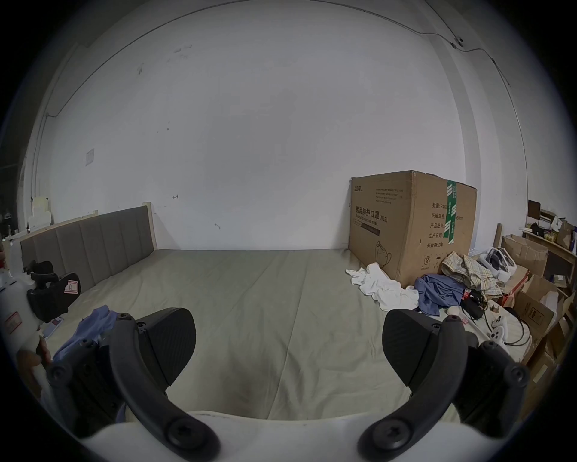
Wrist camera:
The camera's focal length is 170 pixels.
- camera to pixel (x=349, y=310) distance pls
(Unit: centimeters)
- The camera is 52.6 cm from pixel (x=349, y=310).
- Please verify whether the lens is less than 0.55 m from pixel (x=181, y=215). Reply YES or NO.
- NO
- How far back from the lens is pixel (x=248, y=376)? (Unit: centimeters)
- 28.8 cm.
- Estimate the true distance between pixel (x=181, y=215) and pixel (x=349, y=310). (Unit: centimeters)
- The distance is about 122.0 cm.
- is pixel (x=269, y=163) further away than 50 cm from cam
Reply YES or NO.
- YES
